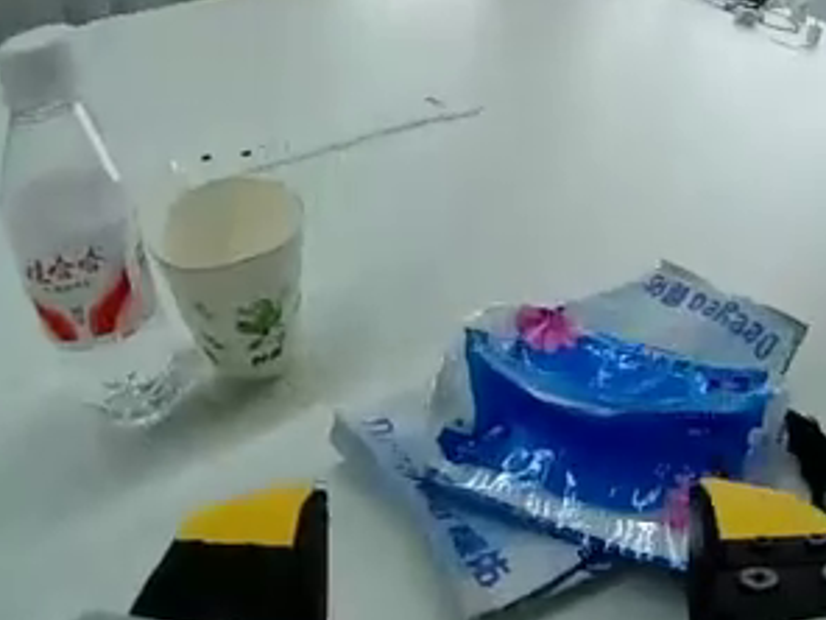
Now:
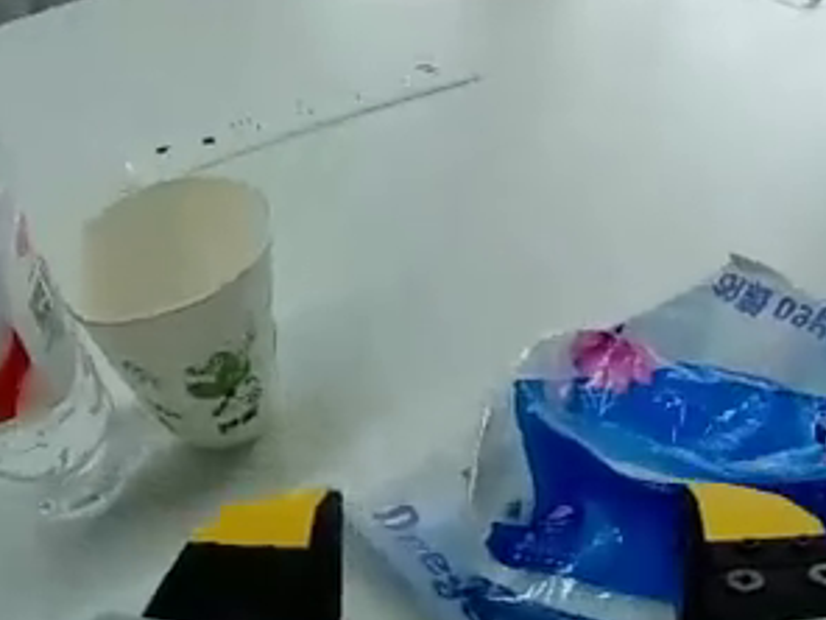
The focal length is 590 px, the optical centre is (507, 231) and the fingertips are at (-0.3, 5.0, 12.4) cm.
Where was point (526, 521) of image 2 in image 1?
[468, 431]
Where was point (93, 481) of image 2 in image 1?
[154, 396]
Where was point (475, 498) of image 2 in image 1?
[432, 412]
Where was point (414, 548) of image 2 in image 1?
[388, 446]
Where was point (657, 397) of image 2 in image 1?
[582, 358]
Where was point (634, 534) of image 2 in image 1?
[551, 449]
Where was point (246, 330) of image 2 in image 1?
[281, 289]
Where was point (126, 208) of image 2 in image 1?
[193, 196]
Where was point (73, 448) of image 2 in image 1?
[141, 369]
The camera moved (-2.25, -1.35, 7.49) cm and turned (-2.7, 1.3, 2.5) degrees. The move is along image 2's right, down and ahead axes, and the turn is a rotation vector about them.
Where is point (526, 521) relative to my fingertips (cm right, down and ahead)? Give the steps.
In image 1: (468, 431)
Lens distortion: too large to triangulate
Depth: about 15.6 cm
Right of the camera: about 0.5 cm
Down from the camera: about 8.4 cm
Offset = (right, down, depth) - fingertips = (0.5, 8.4, 15.6) - (-0.3, 5.0, 12.4) = (0.8, 3.4, 3.2) cm
Between the fingers? no
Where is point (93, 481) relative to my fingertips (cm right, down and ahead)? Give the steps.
In image 1: (154, 396)
Lens distortion: too large to triangulate
Depth: about 14.8 cm
Right of the camera: about -13.9 cm
Down from the camera: about 8.4 cm
Offset = (right, down, depth) - fingertips = (-13.9, 8.4, 14.8) - (-0.3, 5.0, 12.4) = (-13.6, 3.4, 2.4) cm
Between the fingers? no
